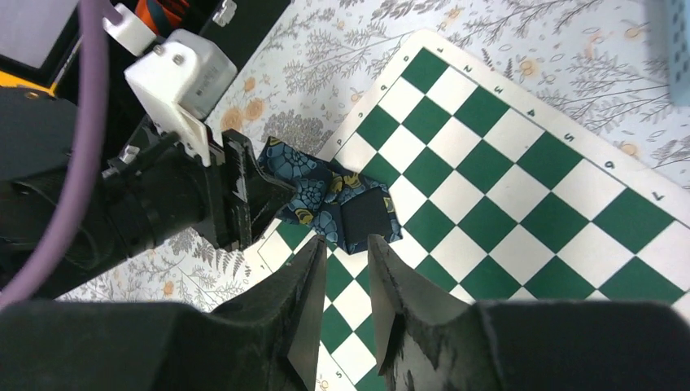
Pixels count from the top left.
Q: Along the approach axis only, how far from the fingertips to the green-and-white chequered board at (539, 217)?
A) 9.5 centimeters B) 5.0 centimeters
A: A)
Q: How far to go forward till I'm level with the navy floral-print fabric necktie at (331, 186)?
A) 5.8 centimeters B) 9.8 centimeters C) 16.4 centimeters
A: C)
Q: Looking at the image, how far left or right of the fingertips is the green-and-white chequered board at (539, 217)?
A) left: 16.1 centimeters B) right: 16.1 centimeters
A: B)
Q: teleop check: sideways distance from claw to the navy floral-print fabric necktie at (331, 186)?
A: left: 1.7 centimeters
